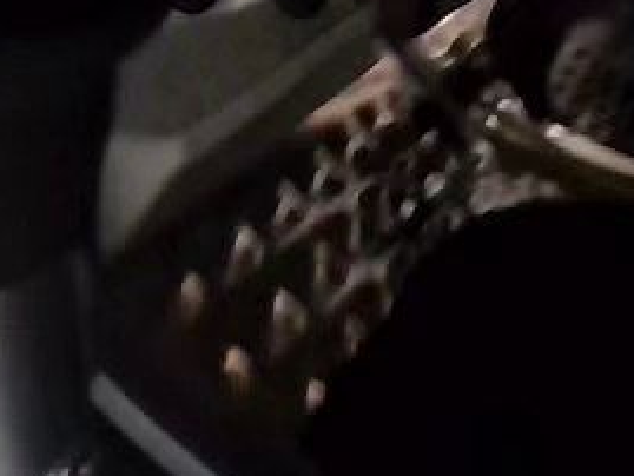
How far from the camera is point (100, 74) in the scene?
0.065 meters

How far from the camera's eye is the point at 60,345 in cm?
8.1

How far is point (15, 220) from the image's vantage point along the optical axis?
6.9cm

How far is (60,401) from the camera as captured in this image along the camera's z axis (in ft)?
0.276

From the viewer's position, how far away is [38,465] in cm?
8.6

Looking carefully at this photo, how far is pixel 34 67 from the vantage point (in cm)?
6.0

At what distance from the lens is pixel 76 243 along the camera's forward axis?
7.7 centimetres

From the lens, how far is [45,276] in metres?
0.075

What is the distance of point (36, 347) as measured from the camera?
0.078 metres
